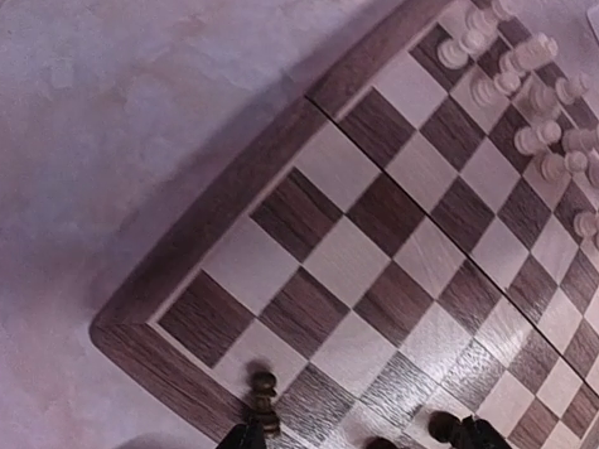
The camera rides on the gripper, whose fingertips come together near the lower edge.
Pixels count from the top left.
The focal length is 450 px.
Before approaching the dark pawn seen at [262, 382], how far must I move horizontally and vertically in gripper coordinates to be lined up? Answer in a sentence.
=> It's 3.9 centimetres left and 4.9 centimetres down in the gripper's frame.
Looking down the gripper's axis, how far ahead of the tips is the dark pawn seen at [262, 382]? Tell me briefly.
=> Estimated 6.6 centimetres.
